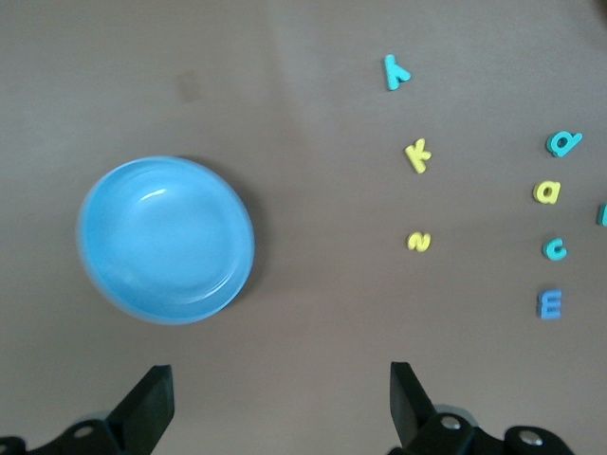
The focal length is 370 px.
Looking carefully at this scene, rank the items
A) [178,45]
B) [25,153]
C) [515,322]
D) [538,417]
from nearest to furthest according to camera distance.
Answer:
[178,45]
[25,153]
[515,322]
[538,417]

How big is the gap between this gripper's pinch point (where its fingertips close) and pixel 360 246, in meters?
0.292

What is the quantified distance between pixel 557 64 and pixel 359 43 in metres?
0.212

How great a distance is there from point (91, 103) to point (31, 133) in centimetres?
7.9

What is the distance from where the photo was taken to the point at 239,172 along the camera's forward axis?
0.421 metres

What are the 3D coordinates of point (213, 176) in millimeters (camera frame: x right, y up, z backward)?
(-102, 60, -403)

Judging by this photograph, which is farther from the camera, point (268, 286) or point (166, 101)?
point (268, 286)

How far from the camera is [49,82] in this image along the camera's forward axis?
0.398 meters

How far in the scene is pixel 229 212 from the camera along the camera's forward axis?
0.423m

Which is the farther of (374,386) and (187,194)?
(374,386)

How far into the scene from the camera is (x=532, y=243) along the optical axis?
1.442 feet

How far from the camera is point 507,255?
0.444 m

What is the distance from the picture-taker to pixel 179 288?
0.451 metres

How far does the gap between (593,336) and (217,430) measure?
1.705ft

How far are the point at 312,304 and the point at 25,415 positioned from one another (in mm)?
438

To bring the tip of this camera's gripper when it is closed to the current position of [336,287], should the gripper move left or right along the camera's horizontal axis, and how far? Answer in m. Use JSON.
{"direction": "right", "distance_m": 0.047}

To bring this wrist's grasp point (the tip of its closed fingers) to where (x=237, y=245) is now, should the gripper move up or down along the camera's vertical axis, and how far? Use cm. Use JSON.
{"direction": "up", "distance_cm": 4.5}

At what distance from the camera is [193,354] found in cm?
48.4

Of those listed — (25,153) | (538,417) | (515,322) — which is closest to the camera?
(25,153)

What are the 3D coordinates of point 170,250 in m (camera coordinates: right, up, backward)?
(-0.164, -0.023, -0.440)

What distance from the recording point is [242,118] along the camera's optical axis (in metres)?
0.406

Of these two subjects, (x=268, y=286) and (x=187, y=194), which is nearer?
(x=187, y=194)

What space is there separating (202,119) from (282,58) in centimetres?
11.0

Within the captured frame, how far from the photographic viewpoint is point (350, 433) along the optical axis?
1.691 feet

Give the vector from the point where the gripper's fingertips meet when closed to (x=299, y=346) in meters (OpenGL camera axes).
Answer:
(0.001, -0.088, -0.315)

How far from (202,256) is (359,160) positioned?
21.7 centimetres

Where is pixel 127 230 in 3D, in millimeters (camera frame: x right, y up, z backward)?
(-212, 1, -433)
